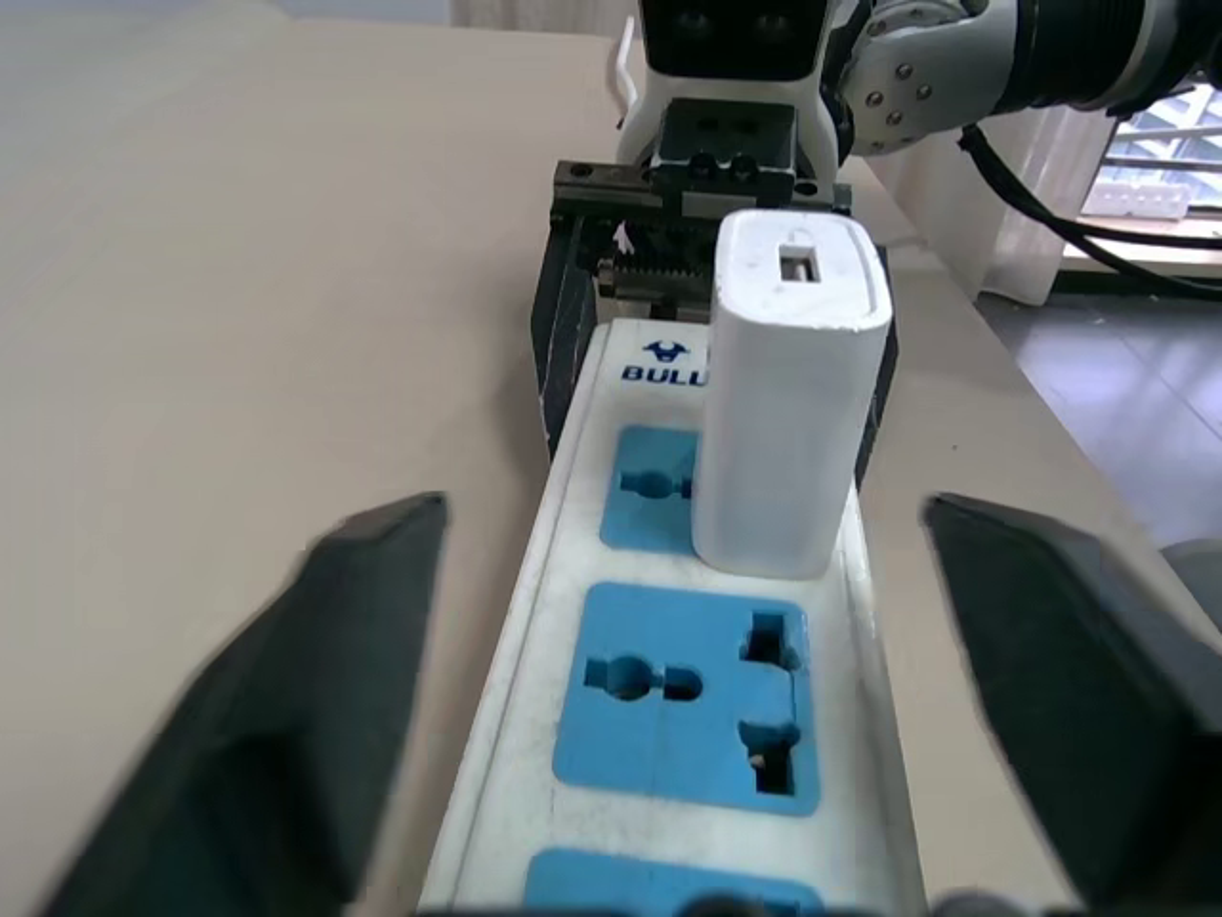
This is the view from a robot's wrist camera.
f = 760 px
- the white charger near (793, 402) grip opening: 2 cm
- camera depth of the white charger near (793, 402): 11 cm
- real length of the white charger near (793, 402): 6 cm
